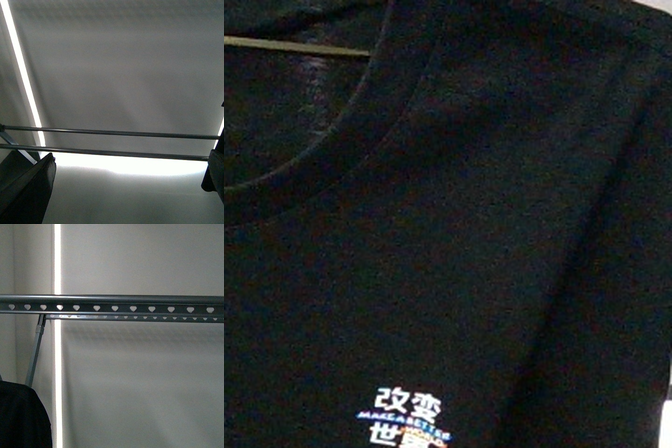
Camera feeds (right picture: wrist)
Query: Please estimate how far the thin bar at 257,43 lies from the spot at pixel 566,221.
Result: ~0.131 m
Query: How far away does the thin bar at 257,43 sit from the point where this was shot?
Result: ~0.238 m
Query: Is distance camera to the T-shirt at 388,220 smaller than 0.1 m? Reply YES or NO.
Result: NO
Query: Let me know the depth of the spot at pixel 351,323.
Result: ~0.264 m
Query: Along the viewing direction, how far away is the spot at pixel 464,46?
Result: ~0.233 m
Query: Please tell me the depth of the spot at pixel 399,331 as seen from the camera.
Result: ~0.268 m
Query: What's the length of the vector from the spot at pixel 584,162 to the T-shirt at 388,220?
Result: ~0.076 m
